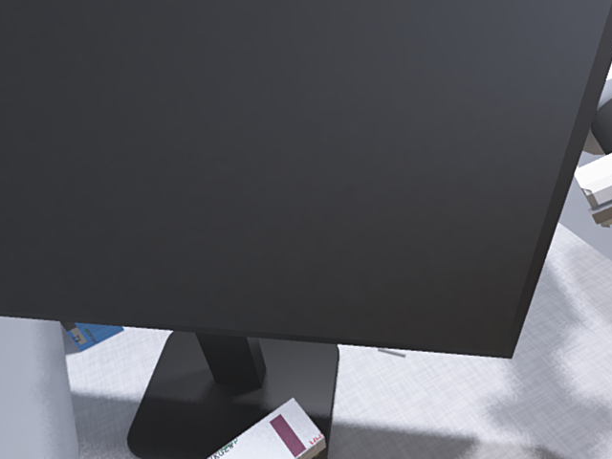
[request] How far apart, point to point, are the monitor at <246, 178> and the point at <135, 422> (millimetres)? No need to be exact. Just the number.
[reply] 357
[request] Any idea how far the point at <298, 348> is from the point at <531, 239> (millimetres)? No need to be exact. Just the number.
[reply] 335
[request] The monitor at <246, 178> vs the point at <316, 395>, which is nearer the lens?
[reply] monitor at <246, 178>
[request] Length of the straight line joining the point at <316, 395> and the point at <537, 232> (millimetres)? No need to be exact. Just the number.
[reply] 319
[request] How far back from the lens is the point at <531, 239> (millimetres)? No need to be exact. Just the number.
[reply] 344
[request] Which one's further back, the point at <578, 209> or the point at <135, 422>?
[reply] point at <578, 209>
